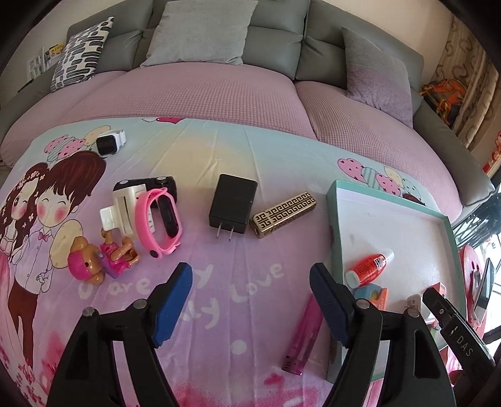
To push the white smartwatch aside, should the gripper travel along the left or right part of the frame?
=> left
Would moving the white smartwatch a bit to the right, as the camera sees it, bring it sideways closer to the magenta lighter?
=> yes
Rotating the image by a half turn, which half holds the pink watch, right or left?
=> right
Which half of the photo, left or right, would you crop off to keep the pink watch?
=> right
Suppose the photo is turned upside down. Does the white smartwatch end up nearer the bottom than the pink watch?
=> yes
